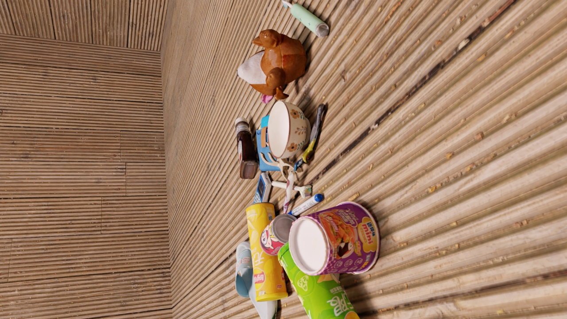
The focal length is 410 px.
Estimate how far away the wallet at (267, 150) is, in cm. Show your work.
Endpoints: (258, 129), (270, 171)
Real size ≈ 10.1 cm
Apparent size = √((270 - 258)² + (171 - 129)²) = 44 px
Distance from the camera = focal length · real size / apparent size = 410 · 10.1 / 44 = 94.1 cm
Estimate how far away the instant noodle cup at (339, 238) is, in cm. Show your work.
Endpoints: (288, 238), (379, 238)
Real size ≈ 13.5 cm
Apparent size = 379 - 288 = 91 px
Distance from the camera = focal length · real size / apparent size = 410 · 13.5 / 91 = 60.8 cm
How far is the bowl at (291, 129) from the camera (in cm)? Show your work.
Endpoints: (286, 101), (286, 158)
Real size ≈ 11.3 cm
Apparent size = 158 - 101 = 57 px
Distance from the camera = focal length · real size / apparent size = 410 · 11.3 / 57 = 81.3 cm
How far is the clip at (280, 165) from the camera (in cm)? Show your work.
Endpoints: (260, 152), (294, 182)
Real size ≈ 9.6 cm
Apparent size = √((294 - 260)² + (182 - 152)²) = 45 px
Distance from the camera = focal length · real size / apparent size = 410 · 9.6 / 45 = 87.5 cm
